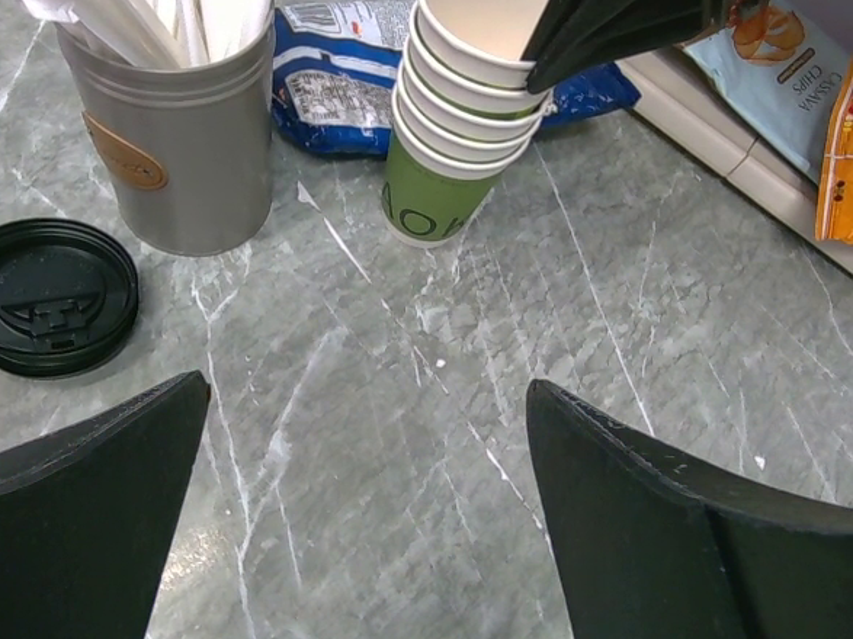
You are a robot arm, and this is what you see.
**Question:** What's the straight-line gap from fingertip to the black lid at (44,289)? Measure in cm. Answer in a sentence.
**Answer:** Right now, the black lid at (44,289) is 26.3 cm from the gripper tips.

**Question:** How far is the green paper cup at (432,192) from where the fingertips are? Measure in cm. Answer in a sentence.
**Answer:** The gap between the jaw tips and the green paper cup at (432,192) is about 24.1 cm.

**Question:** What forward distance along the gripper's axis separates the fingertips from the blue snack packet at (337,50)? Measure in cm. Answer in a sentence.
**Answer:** The axial distance from the jaws to the blue snack packet at (337,50) is 36.1 cm.

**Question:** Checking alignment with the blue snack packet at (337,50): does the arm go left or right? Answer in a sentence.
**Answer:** To grasp the blue snack packet at (337,50), the jaws have to slide left.

